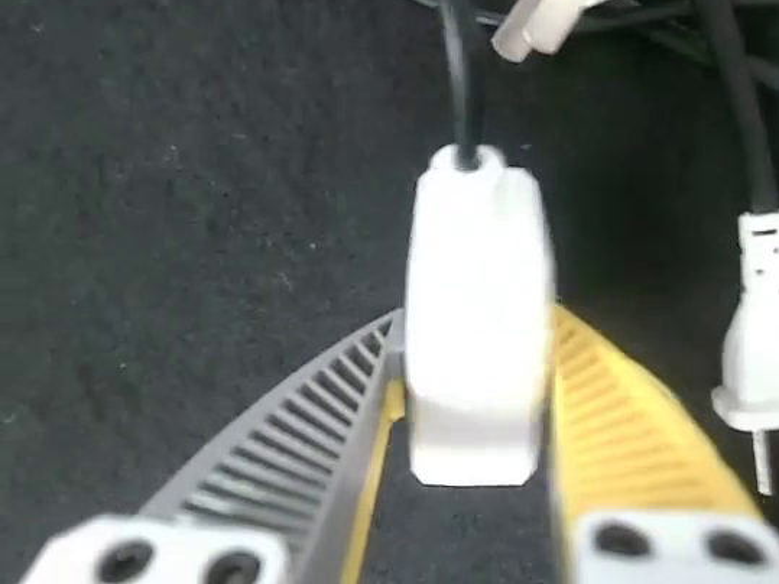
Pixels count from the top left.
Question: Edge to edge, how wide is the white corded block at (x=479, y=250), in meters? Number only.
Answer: 0.022

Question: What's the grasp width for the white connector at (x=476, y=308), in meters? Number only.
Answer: 0.022

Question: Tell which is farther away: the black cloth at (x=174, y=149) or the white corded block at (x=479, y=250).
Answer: black cloth

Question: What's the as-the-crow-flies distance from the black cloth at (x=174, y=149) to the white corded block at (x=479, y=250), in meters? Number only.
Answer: 0.081

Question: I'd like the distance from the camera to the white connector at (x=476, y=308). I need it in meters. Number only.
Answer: 0.099

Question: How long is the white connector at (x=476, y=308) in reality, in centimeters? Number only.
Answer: 5.7

